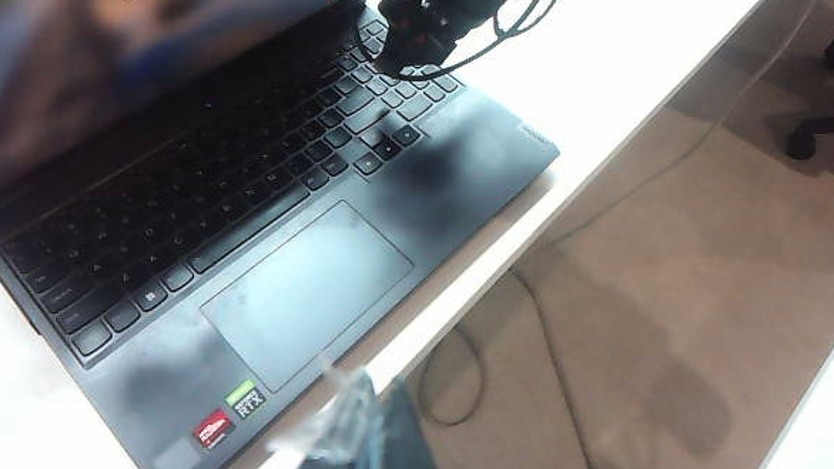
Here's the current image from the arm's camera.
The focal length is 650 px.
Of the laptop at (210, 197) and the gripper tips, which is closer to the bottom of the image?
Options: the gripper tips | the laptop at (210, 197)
the gripper tips

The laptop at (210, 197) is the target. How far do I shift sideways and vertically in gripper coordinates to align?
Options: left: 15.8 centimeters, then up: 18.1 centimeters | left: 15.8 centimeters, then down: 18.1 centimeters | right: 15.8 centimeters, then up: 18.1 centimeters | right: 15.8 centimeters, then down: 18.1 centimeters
left: 15.8 centimeters, then down: 18.1 centimeters

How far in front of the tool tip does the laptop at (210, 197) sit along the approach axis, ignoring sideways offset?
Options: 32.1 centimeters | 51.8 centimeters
32.1 centimeters

